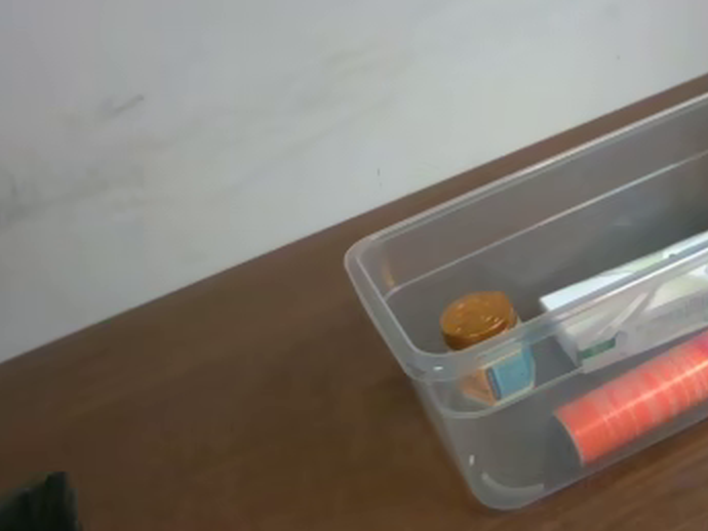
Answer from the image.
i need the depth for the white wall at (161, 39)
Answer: In this image, the depth of the white wall at (161, 39) is roughly 0.559m.
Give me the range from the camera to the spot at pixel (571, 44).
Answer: In camera coordinates, the spot at pixel (571, 44) has a depth of 0.630m.
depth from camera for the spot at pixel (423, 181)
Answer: The spot at pixel (423, 181) sits 0.656m from the camera.
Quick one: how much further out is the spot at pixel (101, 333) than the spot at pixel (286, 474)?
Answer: Relative to the camera, the spot at pixel (101, 333) is deeper than the spot at pixel (286, 474) by 0.246m.
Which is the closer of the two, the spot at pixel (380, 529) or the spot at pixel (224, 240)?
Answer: Of the spot at pixel (380, 529) and the spot at pixel (224, 240), nearest the camera position is the spot at pixel (380, 529).
